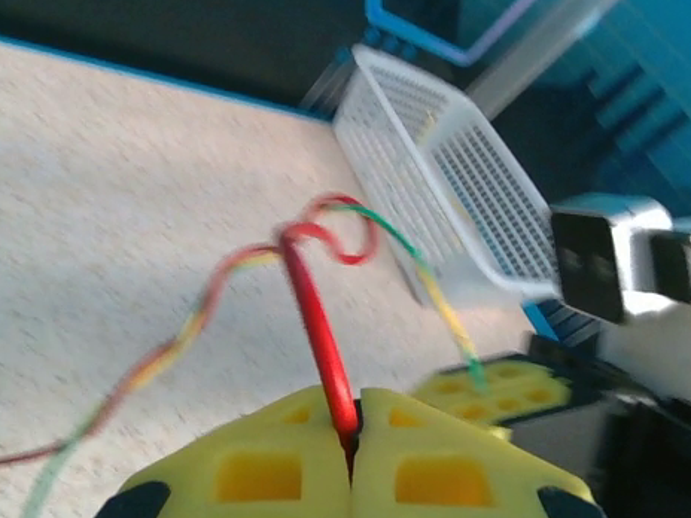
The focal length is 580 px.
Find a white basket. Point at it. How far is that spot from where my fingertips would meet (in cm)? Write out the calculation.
Where the fingertips would meet: at (351, 421), depth ≈ 9.3 cm
White basket: at (425, 134), depth ≈ 86.3 cm
Forward = object depth - fingertip depth = 86.3 - 9.3 = 77.0 cm
Right of the fingertips ≈ 11.9 cm
Down from the fingertips ≈ -14.5 cm
Straight-line distance = sqrt(forward^2 + right^2 + down^2) = sqrt(77.0^2 + 11.9^2 + (-14.5)^2) = 79.3 cm
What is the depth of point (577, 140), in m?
0.81
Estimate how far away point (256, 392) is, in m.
0.42
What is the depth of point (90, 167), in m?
0.45
